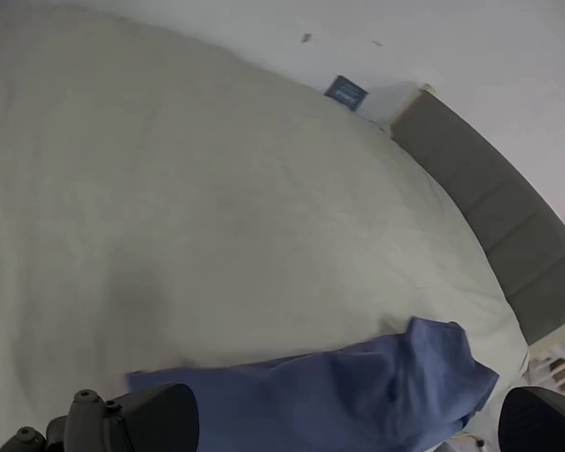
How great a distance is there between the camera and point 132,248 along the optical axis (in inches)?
9.14

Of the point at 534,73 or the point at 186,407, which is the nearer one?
the point at 186,407

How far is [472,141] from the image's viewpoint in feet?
2.62

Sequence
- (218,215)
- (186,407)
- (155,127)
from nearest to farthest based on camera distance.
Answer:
1. (186,407)
2. (218,215)
3. (155,127)

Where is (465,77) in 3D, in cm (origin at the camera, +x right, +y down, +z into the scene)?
(90.6, -83.9, 108.2)

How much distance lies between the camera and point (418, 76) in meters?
1.08

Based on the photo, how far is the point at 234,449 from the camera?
150mm

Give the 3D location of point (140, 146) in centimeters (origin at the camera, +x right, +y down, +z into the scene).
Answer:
(-18.6, -10.2, 32.0)

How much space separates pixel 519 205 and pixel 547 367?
2.59m

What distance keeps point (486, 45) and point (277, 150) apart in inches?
53.66

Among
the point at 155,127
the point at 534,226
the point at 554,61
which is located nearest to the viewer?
the point at 155,127

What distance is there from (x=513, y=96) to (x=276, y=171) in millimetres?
1745

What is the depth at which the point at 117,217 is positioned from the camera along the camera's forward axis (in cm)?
24.3

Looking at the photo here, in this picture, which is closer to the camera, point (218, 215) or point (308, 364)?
point (308, 364)

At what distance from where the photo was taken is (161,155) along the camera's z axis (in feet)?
1.08

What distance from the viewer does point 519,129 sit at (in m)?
1.36

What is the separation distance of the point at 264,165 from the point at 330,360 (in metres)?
0.31

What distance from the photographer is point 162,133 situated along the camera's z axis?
1.177 feet

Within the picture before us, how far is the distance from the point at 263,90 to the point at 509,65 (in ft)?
4.69

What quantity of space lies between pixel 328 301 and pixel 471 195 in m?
0.76

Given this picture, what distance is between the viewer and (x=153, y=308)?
0.682 ft

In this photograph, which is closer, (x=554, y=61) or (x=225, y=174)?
(x=225, y=174)

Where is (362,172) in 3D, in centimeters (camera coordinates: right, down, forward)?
(18.9, -13.3, 63.4)
